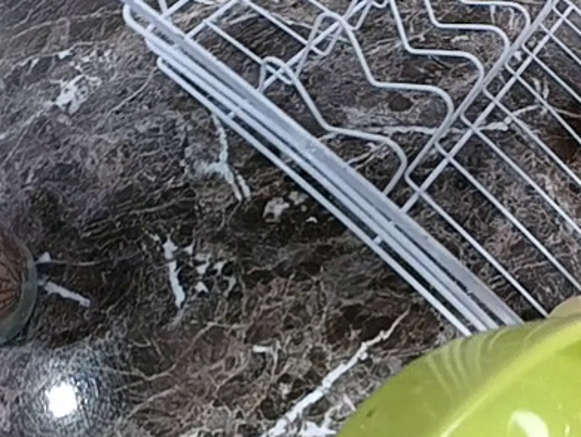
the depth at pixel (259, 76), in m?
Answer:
around 0.327 meters
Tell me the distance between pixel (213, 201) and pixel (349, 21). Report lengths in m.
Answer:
around 0.164 meters
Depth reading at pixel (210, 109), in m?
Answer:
around 0.318 meters
